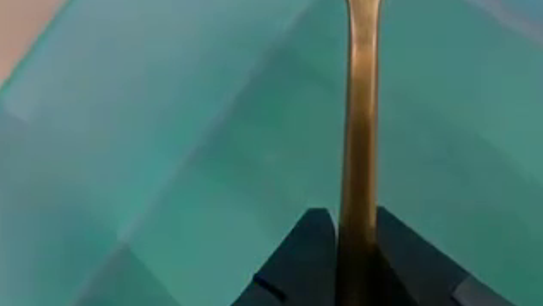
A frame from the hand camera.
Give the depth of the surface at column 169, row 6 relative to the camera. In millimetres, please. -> about 174 mm
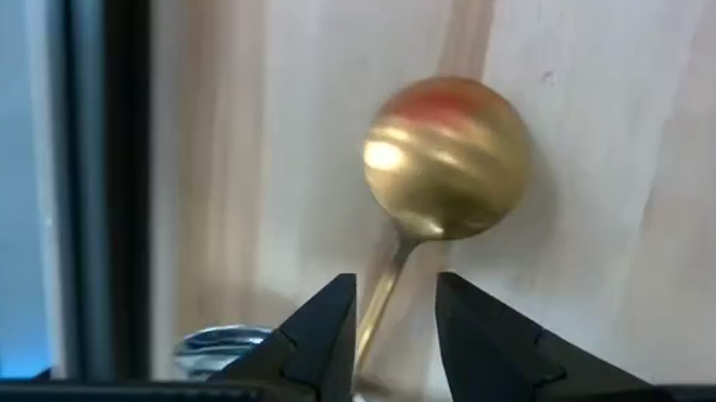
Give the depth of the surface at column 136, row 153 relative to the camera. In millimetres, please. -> about 135 mm
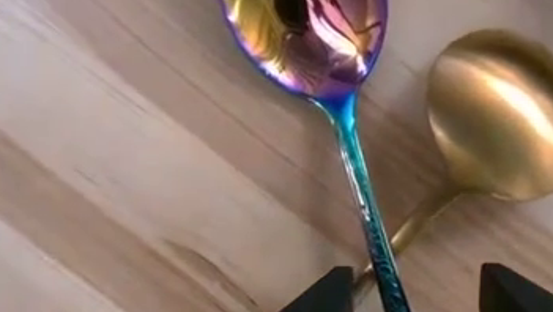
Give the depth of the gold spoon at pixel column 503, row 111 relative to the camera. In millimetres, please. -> about 107 mm
